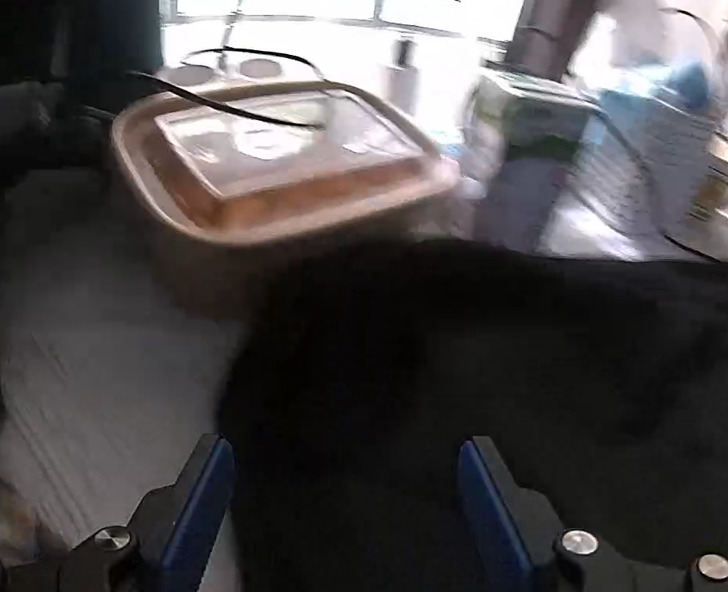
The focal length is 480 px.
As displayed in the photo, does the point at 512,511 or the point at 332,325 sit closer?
the point at 512,511

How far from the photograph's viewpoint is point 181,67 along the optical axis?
0.250 metres

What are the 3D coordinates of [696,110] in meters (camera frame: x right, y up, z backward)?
(0.246, 0.140, -0.277)

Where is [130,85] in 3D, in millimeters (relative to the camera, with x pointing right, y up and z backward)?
(-126, 117, -225)

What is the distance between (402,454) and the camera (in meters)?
0.173

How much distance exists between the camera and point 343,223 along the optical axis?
20.1cm

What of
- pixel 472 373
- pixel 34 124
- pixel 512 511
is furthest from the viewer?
pixel 472 373

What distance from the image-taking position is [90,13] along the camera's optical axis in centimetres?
19.2

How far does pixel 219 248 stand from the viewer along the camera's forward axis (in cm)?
17.4

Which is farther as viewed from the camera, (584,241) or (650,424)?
(584,241)

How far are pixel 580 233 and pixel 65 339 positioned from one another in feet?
1.110

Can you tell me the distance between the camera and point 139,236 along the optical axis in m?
0.250

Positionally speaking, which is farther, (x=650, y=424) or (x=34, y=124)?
(x=650, y=424)

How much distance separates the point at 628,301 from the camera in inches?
9.84

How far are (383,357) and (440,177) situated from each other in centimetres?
10.4

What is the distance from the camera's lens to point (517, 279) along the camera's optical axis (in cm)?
22.9

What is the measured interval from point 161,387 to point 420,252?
0.416 ft

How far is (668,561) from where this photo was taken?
6.09 inches

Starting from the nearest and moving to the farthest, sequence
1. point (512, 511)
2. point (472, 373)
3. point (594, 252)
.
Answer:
point (512, 511)
point (472, 373)
point (594, 252)

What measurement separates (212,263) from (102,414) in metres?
0.077

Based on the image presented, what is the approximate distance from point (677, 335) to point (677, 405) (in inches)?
1.77

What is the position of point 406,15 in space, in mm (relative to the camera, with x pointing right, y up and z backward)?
(179, 1137, -1718)

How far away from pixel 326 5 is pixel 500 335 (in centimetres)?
179.8
